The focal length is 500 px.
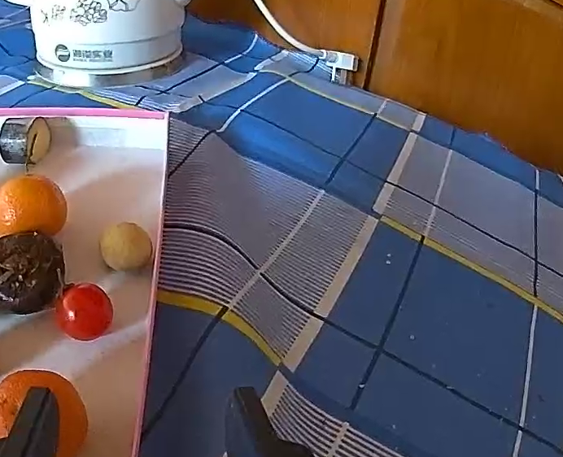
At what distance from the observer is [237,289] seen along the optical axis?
0.244 metres

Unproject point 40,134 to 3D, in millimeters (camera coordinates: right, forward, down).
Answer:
(-161, 308, -67)

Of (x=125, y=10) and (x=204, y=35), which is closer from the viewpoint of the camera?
(x=125, y=10)

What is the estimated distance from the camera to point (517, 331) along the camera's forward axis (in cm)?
29.3

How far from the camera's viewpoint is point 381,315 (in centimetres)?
27.6

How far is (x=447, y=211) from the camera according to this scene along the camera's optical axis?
14.68 inches

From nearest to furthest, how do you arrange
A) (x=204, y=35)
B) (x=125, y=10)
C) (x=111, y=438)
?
(x=111, y=438)
(x=125, y=10)
(x=204, y=35)

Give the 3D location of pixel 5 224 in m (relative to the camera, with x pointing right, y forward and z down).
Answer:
(-0.141, 0.230, -0.004)

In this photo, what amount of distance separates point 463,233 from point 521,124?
22.2 cm

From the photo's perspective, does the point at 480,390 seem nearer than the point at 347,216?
Yes

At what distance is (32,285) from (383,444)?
179 mm

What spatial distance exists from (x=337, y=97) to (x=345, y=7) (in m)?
0.112

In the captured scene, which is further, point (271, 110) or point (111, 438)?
point (271, 110)

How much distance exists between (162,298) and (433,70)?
1.336 ft

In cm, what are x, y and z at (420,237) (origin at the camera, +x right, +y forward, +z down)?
(9.7, 34.0, 0.5)

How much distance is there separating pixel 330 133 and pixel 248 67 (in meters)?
0.153

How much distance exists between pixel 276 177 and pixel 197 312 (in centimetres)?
14.8

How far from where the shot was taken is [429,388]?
0.244m

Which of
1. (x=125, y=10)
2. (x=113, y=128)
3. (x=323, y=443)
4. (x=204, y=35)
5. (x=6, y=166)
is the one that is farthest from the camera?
(x=204, y=35)

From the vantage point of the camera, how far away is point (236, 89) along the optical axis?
1.474 ft

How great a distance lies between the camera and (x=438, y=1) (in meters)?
0.463

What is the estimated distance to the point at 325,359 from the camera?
24.4 cm

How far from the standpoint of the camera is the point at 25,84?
1.347ft
